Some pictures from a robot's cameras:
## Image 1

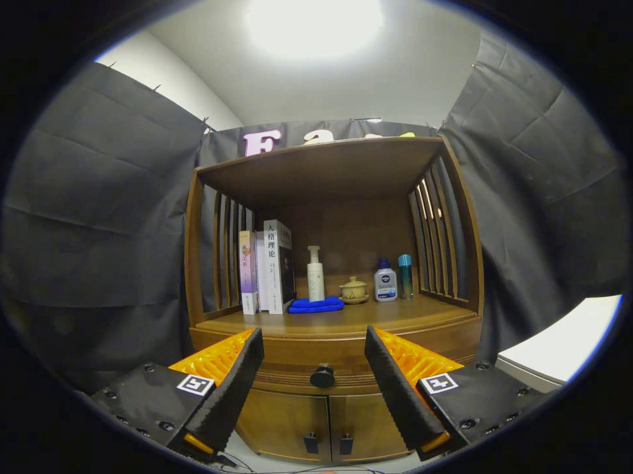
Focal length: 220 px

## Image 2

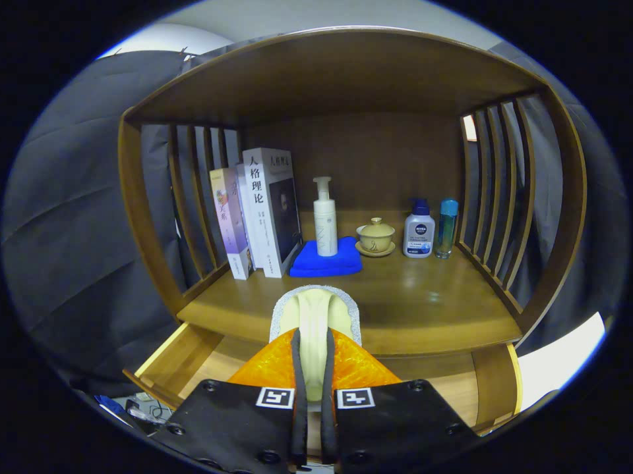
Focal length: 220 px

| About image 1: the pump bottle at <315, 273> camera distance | 580 mm |
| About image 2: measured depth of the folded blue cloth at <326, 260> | 399 mm |
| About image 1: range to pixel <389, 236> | 672 mm |
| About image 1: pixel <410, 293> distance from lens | 539 mm |
